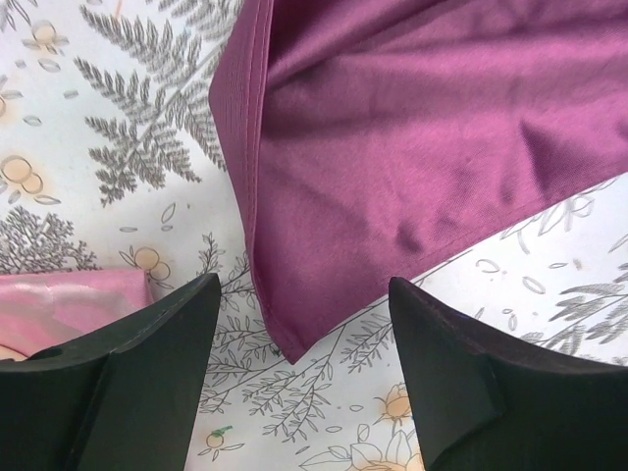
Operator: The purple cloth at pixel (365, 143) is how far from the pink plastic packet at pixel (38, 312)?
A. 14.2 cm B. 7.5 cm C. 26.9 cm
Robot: A. 14.2 cm
